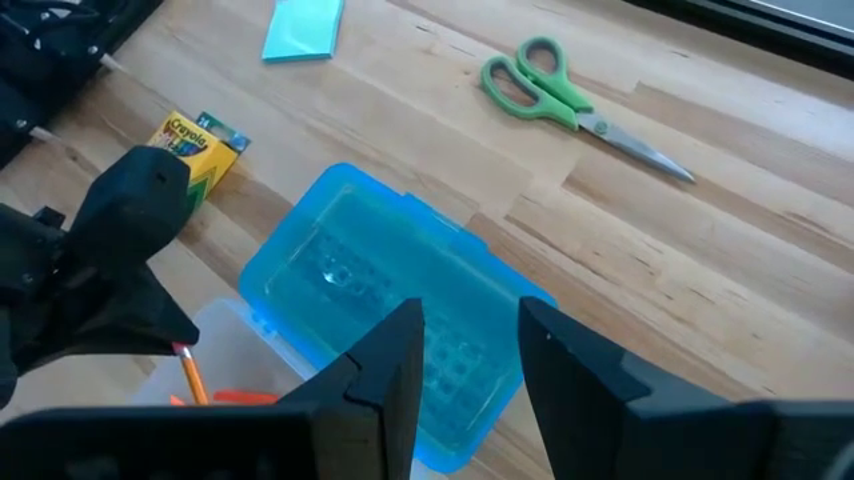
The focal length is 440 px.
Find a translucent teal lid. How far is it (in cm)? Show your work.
Position in the image: (363, 251)
Endpoints: (286, 217), (510, 398)
Size in the image = √((510 - 286)² + (398 - 217)²) = 288 px
True size ≈ 22.1 cm
Distance from the camera = focal length · true size / size in the image = 440 · 22.1 / 288 = 33.8 cm
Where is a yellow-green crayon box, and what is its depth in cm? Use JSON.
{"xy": [206, 152], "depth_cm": 39.3}
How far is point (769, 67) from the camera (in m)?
0.343
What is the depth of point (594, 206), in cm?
33.6
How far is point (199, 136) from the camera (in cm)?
39.9
